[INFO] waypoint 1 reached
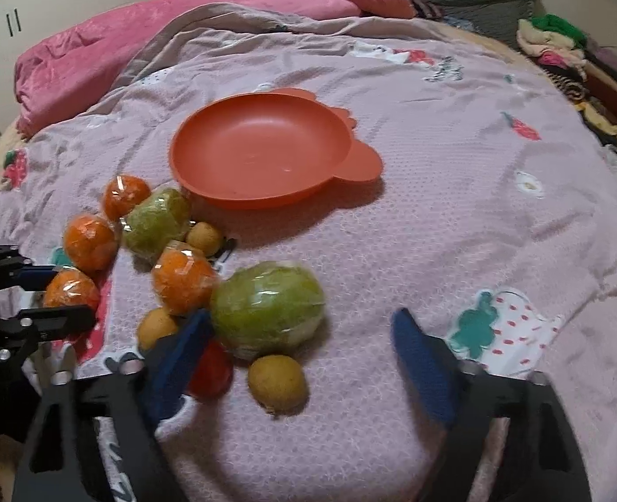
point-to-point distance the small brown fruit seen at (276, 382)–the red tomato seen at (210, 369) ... 3.0 cm
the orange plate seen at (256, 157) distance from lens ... 19.3 cm
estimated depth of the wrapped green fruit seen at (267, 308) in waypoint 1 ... 10.4 cm
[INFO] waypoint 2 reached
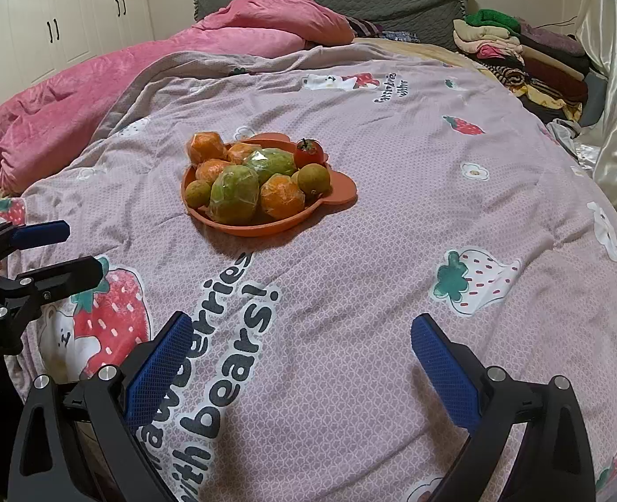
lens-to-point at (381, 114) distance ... 33.7 cm
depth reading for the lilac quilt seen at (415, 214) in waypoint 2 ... 20.1 cm
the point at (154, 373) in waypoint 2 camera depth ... 7.3 cm
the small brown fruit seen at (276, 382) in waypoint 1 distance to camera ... 9.9 cm
